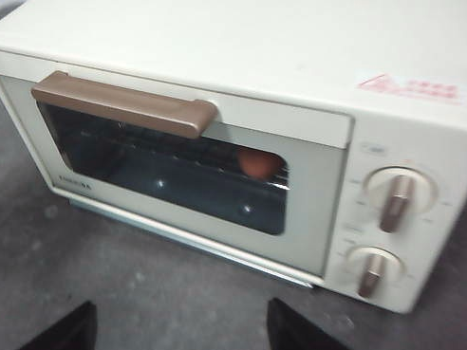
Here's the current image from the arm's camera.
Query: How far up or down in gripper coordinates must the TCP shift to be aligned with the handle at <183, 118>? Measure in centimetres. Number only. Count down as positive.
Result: -3
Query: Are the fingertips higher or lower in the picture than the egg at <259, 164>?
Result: lower
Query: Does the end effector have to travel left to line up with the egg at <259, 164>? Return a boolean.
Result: false
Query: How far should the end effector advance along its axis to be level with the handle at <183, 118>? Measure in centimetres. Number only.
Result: 15
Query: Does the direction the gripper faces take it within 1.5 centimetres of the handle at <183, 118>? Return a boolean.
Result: false
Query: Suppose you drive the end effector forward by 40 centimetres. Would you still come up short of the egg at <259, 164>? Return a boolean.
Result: false
